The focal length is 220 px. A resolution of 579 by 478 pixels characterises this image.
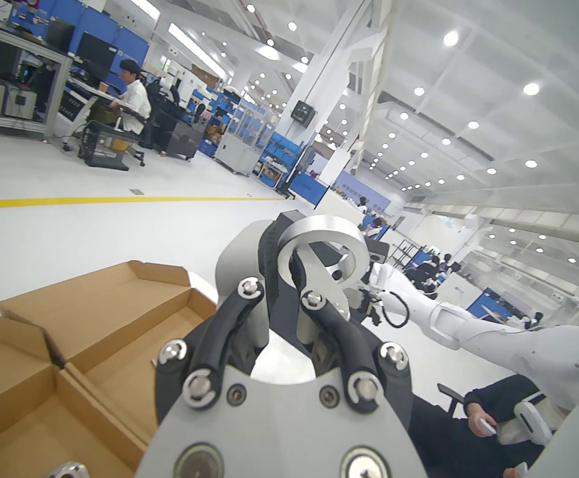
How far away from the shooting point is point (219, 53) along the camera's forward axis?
647.4 cm

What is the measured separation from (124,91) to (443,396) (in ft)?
17.62

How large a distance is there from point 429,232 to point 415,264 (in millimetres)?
1378

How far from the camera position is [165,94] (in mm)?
3641

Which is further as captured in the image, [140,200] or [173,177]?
[173,177]

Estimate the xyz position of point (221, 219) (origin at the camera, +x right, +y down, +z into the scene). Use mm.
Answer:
(-976, -273, 3133)

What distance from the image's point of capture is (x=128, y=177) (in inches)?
103.99

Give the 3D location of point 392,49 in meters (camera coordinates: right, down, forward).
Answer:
(2.619, -4.817, 5.406)

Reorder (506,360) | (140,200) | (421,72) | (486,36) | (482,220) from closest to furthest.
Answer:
(506,360) → (140,200) → (486,36) → (421,72) → (482,220)

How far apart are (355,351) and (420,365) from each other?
3383 millimetres

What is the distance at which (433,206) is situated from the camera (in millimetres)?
7220

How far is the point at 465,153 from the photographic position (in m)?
6.63

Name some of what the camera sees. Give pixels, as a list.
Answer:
- ring (327,225)

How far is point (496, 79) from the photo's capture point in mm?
4374

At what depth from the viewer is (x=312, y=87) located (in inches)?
205.29

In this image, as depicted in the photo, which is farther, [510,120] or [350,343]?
[510,120]

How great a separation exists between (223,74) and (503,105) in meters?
7.54

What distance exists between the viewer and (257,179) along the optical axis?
7123 millimetres
